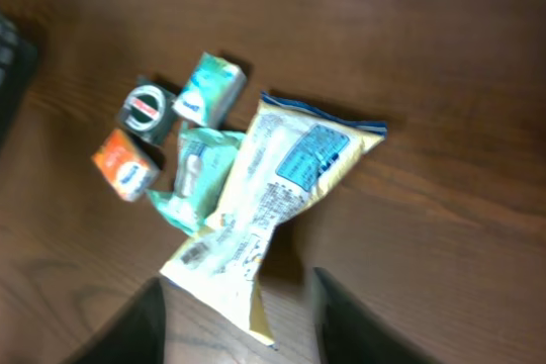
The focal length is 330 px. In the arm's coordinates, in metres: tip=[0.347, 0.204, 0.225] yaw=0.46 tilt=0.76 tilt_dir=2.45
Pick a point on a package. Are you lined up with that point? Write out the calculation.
Package: pixel (216, 81)
Where the gripper would land if it went straight down: (319, 277)
Gap right in the image: about -0.089 m
Gap up in the image: about 0.197 m
Image right, in the arm's axes = (cos(yaw), sin(yaw)) = (cos(0.46), sin(0.46)) = (0.896, 0.444)
Image up, in the arm's axes = (-sin(yaw), cos(yaw)) = (-0.444, 0.896)
Move = gap right * image right + gap up * image up = -0.089 * (0.896, 0.444) + 0.197 * (-0.444, 0.896) = (-0.167, 0.137) m
Goal = tip + move = (0.347, 0.204) + (-0.167, 0.137) = (0.180, 0.341) m
Distance to move = sqrt((-0.167)^2 + 0.137^2) = 0.216 m
Lined up (within 0.02 m)? 0.216 >= 0.02, so no
